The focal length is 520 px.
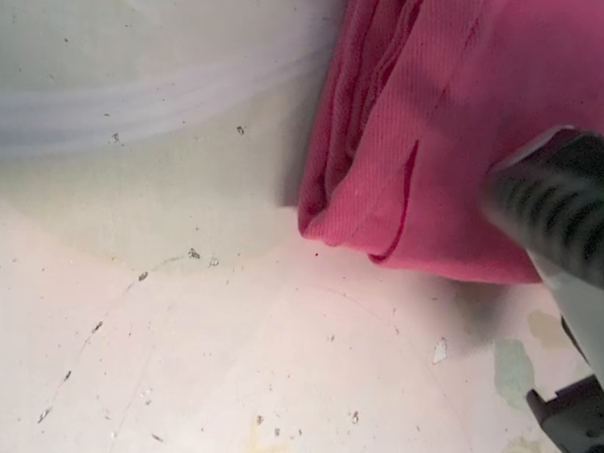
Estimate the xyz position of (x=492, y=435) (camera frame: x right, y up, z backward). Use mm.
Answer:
(95, -103, -317)

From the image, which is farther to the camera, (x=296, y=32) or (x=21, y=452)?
(x=296, y=32)

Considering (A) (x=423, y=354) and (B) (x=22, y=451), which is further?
(A) (x=423, y=354)

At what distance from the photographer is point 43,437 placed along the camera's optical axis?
159mm

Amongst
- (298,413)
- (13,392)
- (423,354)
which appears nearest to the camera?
(13,392)

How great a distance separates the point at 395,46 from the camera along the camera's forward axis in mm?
204

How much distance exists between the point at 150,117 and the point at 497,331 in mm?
224

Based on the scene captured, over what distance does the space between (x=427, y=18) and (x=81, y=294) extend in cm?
15.1

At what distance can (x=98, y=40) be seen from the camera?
159 mm

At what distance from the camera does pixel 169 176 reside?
0.591 ft

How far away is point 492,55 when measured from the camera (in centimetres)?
20.2

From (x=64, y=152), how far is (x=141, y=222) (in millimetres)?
35

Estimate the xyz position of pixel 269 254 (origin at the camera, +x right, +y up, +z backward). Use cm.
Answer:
(-1.5, -1.1, -21.1)

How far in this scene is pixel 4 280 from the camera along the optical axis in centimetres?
14.7

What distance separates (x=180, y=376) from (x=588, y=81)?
0.183m

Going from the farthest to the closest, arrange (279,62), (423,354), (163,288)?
(423,354) > (279,62) > (163,288)

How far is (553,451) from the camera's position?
0.358 meters

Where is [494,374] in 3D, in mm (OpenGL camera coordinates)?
(97, -72, -314)

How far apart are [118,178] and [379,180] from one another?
0.095m

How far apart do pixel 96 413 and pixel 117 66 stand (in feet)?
0.361

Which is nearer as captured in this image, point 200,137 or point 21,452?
point 21,452

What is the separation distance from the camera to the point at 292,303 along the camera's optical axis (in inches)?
8.70

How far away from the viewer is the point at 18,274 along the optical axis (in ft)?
0.490
